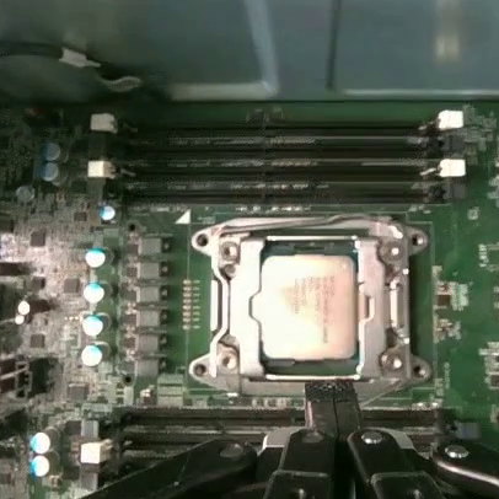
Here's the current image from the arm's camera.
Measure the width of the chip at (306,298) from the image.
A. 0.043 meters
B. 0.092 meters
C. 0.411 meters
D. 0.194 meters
A

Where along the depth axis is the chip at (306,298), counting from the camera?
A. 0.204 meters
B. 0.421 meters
A

